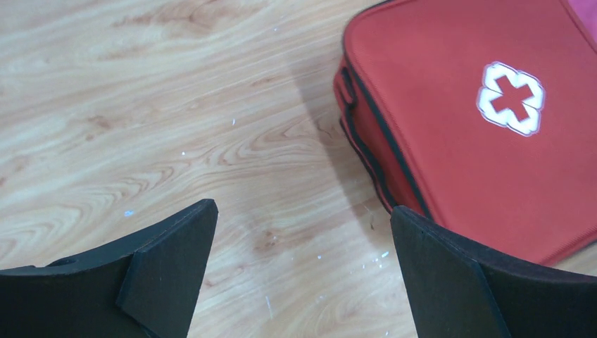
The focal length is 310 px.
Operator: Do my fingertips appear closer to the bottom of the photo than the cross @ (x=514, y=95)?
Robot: Yes.
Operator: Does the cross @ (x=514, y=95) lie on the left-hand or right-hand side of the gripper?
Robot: Right.
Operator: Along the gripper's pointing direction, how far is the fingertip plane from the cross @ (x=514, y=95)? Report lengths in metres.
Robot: 0.14 m.
